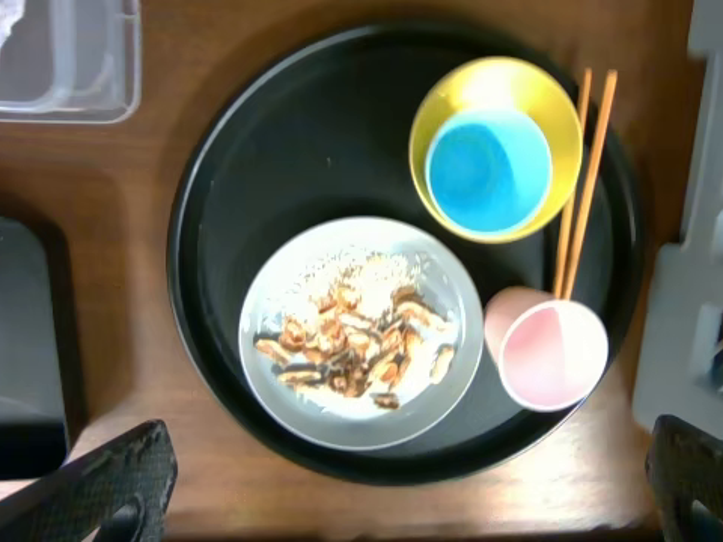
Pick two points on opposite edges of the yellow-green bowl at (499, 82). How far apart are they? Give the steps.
True size ≈ 12.2 cm
Edges: (408, 150), (582, 150)
Size in the image = 582 - 408 = 174 px
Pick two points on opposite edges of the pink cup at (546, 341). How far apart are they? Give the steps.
True size ≈ 8.1 cm
Edges: (546, 294), (546, 410)
Size in the image = 410 - 294 = 116 px
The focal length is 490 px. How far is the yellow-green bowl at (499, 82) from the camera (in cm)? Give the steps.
Depth = focal length × true size / size in the image = 490 × 12.2 / 174 = 34.4 cm
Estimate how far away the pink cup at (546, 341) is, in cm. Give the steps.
Depth = focal length × true size / size in the image = 490 × 8.1 / 116 = 34.2 cm
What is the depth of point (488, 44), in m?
0.354
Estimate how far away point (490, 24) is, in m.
0.362
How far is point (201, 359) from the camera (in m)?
0.363
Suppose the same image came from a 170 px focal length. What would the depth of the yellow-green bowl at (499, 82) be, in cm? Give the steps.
Depth = focal length × true size / size in the image = 170 × 12.2 / 174 = 11.9 cm
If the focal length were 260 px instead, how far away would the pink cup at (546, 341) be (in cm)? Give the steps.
Depth = focal length × true size / size in the image = 260 × 8.1 / 116 = 18.2 cm
